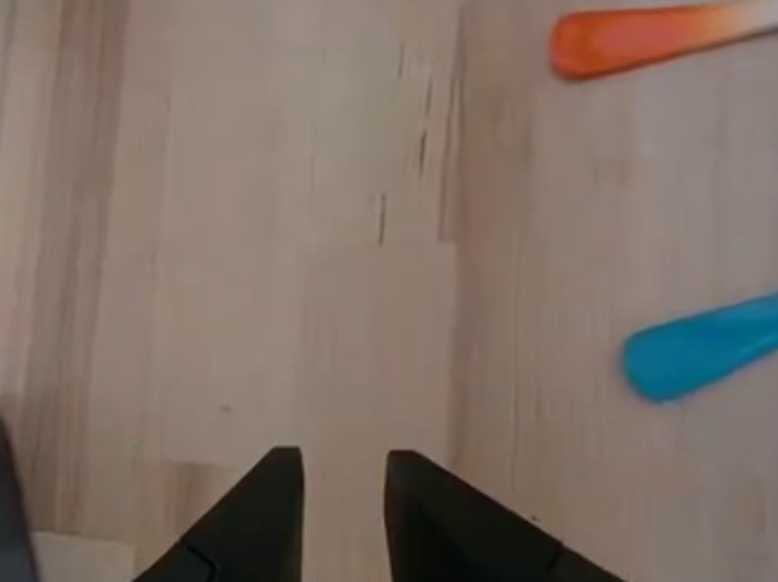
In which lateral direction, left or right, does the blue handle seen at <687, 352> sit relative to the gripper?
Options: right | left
right

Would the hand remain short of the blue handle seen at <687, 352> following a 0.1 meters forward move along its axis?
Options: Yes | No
No

